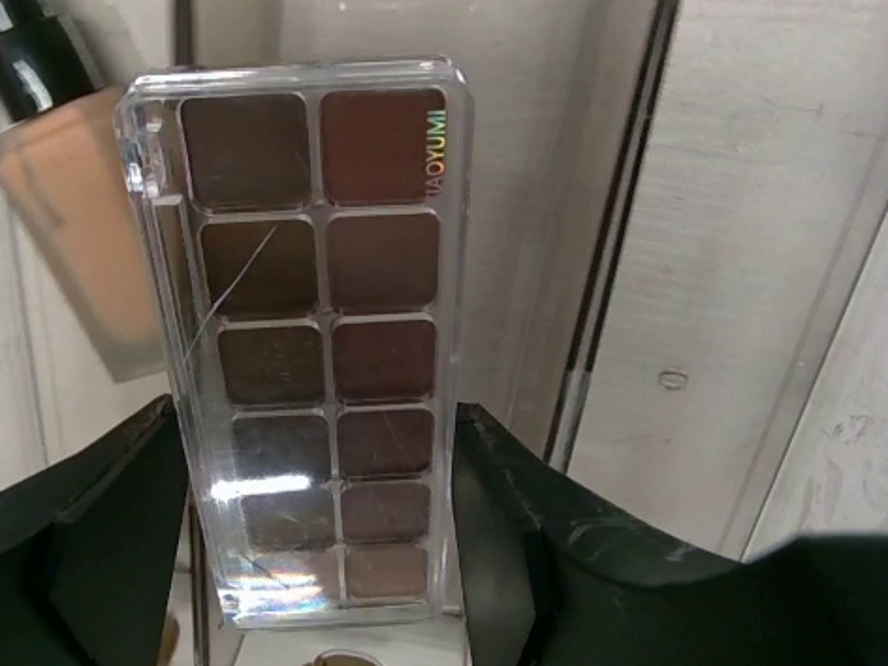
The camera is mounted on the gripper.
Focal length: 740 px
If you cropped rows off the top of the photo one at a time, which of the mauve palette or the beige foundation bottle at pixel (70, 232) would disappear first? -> The beige foundation bottle.
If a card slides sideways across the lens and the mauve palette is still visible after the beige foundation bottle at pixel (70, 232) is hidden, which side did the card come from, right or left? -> Left.
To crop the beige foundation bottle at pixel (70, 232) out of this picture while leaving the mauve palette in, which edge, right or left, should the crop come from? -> Left.
